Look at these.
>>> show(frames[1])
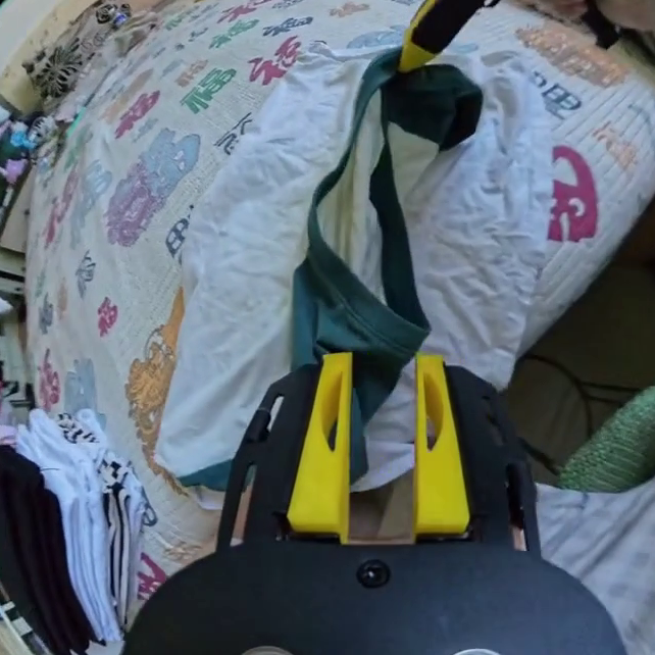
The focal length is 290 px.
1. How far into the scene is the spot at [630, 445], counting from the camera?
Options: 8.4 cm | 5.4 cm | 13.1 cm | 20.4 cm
13.1 cm
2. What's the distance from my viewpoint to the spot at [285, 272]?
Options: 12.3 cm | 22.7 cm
22.7 cm
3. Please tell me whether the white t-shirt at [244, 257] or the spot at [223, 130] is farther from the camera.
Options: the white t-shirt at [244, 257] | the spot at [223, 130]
the spot at [223, 130]
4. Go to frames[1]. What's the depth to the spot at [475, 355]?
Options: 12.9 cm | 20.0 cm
20.0 cm
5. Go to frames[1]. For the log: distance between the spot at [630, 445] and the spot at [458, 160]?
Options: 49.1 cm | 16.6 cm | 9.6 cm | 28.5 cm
28.5 cm
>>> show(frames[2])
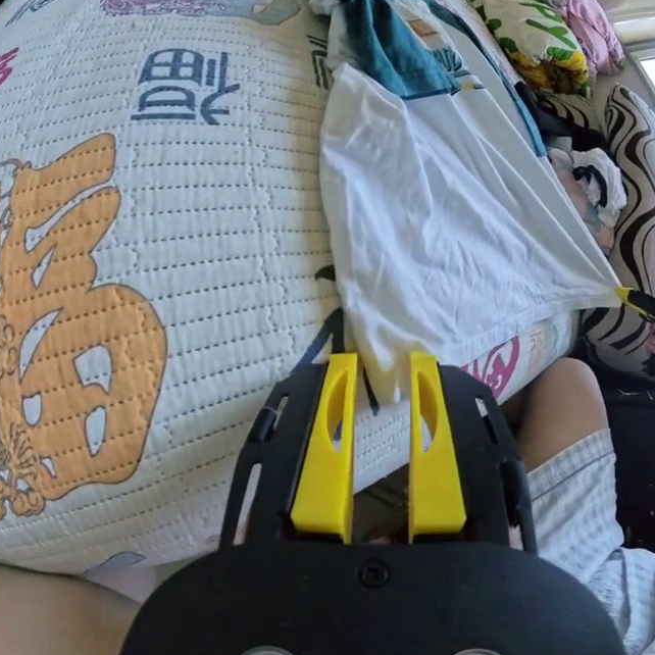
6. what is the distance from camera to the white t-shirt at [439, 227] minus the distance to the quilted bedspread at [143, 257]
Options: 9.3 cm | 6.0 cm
9.3 cm
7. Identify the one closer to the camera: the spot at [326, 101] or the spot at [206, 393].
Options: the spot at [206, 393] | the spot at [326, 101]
the spot at [206, 393]
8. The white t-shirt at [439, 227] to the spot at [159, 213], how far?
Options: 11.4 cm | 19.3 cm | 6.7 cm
19.3 cm
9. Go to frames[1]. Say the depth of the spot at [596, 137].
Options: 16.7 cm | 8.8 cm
16.7 cm
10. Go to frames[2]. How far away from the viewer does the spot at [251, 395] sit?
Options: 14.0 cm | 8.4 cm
14.0 cm
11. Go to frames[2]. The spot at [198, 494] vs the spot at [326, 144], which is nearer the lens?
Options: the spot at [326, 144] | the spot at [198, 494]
the spot at [198, 494]
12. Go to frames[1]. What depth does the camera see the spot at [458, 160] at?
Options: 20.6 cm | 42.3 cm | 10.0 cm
20.6 cm
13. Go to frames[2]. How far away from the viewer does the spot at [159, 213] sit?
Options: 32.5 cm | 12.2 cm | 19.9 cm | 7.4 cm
12.2 cm
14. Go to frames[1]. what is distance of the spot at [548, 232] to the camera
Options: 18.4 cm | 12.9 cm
18.4 cm
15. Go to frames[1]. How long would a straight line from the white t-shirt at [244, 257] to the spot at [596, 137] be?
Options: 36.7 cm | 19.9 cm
36.7 cm
